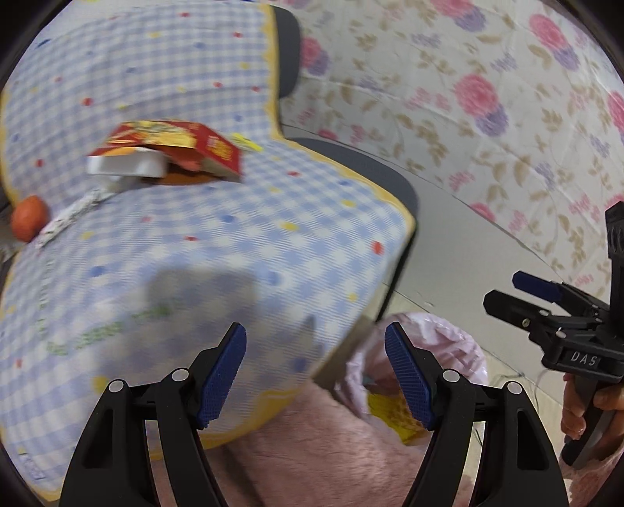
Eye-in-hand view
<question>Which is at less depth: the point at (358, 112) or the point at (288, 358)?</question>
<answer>point at (288, 358)</answer>
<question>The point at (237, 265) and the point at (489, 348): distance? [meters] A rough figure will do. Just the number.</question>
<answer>0.90</answer>
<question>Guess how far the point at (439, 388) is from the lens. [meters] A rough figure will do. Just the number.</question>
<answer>0.07</answer>
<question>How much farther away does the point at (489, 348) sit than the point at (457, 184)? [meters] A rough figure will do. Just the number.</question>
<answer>0.16</answer>
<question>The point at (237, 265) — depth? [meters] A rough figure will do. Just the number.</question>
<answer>0.19</answer>
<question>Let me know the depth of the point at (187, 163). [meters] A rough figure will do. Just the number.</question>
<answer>0.25</answer>
